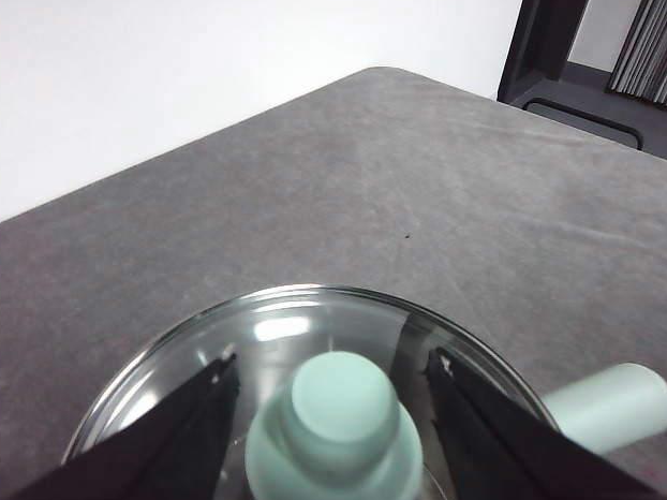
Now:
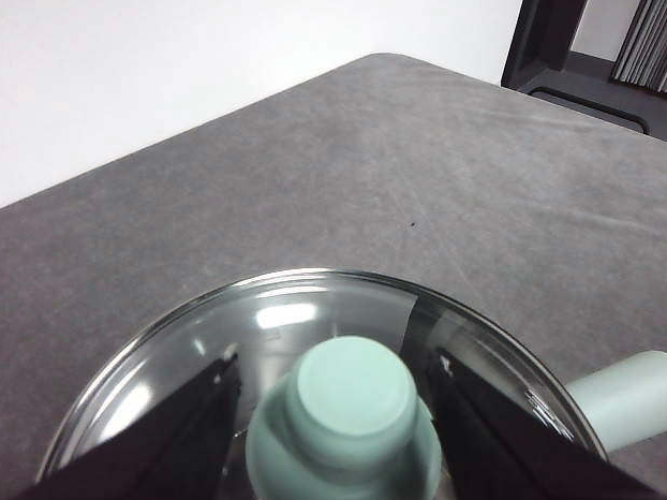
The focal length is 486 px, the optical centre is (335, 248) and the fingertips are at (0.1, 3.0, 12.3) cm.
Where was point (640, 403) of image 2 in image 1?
[615, 414]
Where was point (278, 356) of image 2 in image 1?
[275, 367]
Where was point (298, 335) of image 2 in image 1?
[295, 347]
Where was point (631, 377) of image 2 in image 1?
[606, 388]
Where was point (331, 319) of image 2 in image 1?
[326, 332]
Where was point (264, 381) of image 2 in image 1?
[262, 390]
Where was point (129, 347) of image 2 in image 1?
[137, 358]
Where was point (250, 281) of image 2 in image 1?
[250, 296]
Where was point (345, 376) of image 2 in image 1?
[336, 391]
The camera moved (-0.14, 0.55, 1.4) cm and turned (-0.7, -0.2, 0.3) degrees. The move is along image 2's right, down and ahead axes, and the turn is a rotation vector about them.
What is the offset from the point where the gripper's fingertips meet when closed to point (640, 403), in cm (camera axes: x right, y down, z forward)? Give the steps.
In image 1: (615, 414)
Lens distortion: small
With the camera's turn undone = (615, 414) rotated by (0.7, 0.2, -0.3) degrees = (617, 406)
Disparity in x = 617 - 640 = -23 px
Pixels from centre = 617 - 335 = 282 px
Depth = (focal length × move right - pixels from centre × move ahead) / disparity = (486 × (-0.14) - 282 × 1.4) / (-23) = (-68.04 - 394.8) / (-23) = -462.84 / (-23) = 20.1 cm
Right of the camera = (x - centre x) × depth / focal length = (640 - 335) × 20.1 / 486 = 12.6 cm
Down from the camera = (y - centre y) × depth / focal length = (403 - 248) × 20.1 / 486 = 6.4 cm
Offset = (right, down, depth) - fingertips = (12.6, 6.4, 20.1) - (0.1, 3.0, 12.3) = (12.5, 3.4, 7.8) cm
Between the fingers? no
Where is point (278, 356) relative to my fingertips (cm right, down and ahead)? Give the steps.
In image 1: (275, 367)
Lens distortion: small
With the camera's turn undone = (275, 367) rotated by (0.7, 0.2, -0.3) degrees = (277, 361)
Disparity in y = 361 - 356 = 5 px, too small to triangulate
Depth ≈ 18.7 cm
Right of the camera = (x - centre x) × depth / focal length = (278 - 335) × 18.7 / 486 = -2.2 cm
Down from the camera = (y - centre y) × depth / focal length = (356 - 248) × 18.7 / 486 = 4.2 cm
Offset = (right, down, depth) - fingertips = (-2.2, 4.2, 18.7) - (0.1, 3.0, 12.3) = (-2.3, 1.2, 6.4) cm
Between the fingers? no
